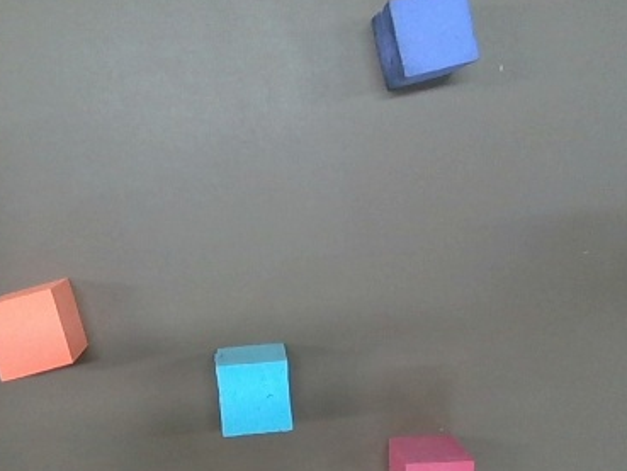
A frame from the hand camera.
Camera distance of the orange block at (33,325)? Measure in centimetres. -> 51.4cm
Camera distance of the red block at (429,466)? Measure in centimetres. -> 54.7cm
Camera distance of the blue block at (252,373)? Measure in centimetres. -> 52.5cm
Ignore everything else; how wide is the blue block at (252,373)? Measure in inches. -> 2.1in
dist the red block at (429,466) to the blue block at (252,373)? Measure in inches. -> 6.7in
